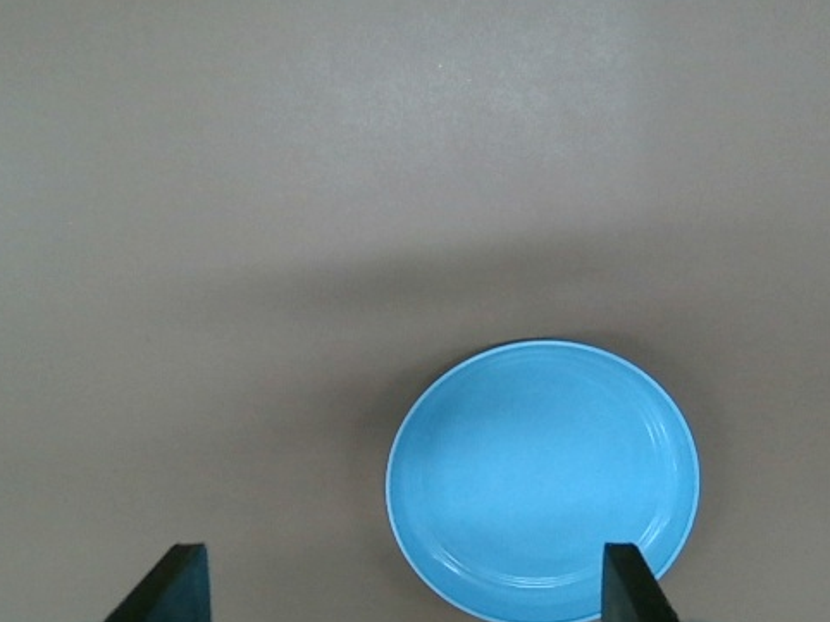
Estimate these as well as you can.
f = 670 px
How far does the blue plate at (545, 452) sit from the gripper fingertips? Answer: I'd put it at 28.1 centimeters.
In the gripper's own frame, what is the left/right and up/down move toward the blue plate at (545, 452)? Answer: Go 7.2 centimeters right and 5.7 centimeters down.
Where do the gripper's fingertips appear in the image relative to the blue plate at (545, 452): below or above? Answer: In the image, the gripper's fingertips are below the blue plate at (545, 452).
